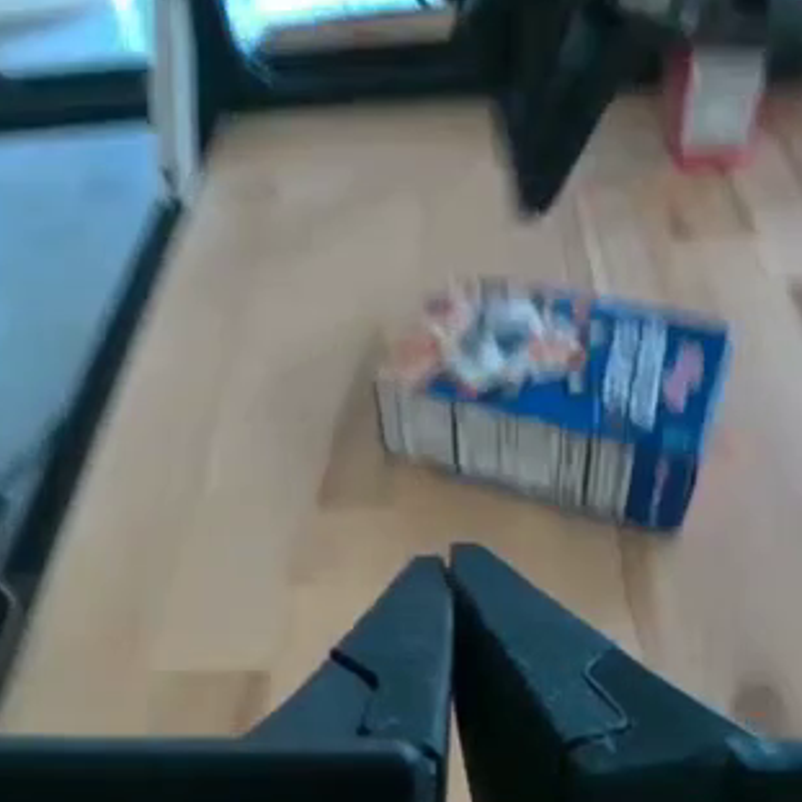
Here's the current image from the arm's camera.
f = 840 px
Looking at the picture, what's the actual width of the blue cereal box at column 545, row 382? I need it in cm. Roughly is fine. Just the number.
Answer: 8
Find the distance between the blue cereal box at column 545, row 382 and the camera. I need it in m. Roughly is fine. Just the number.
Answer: 0.30
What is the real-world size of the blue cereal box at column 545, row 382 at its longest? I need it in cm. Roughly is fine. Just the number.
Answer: 12
